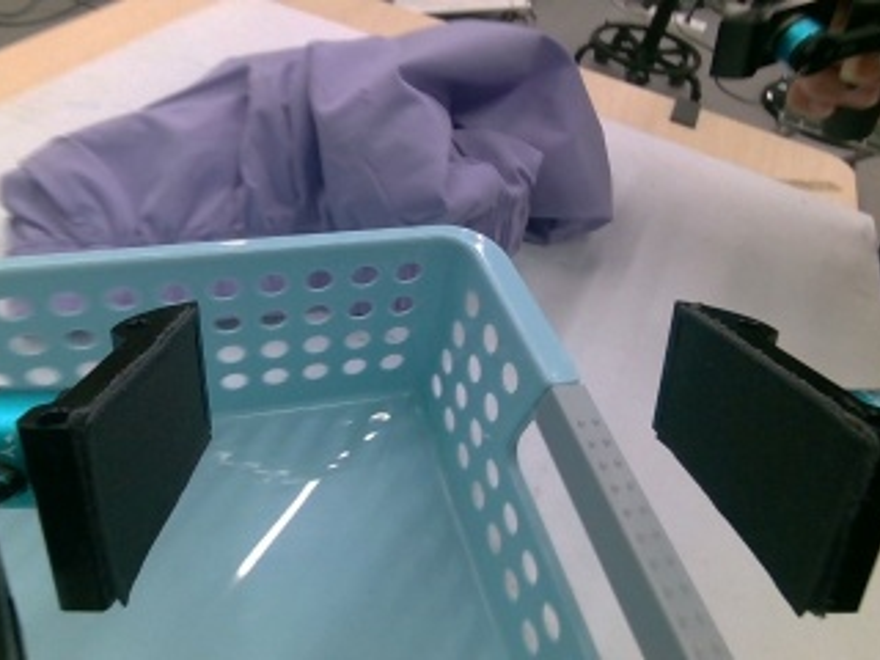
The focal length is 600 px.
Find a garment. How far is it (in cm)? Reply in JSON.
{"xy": [347, 130], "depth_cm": 23.0}
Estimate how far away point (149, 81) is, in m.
0.39
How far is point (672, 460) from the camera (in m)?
0.25
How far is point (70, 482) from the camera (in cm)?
6.8
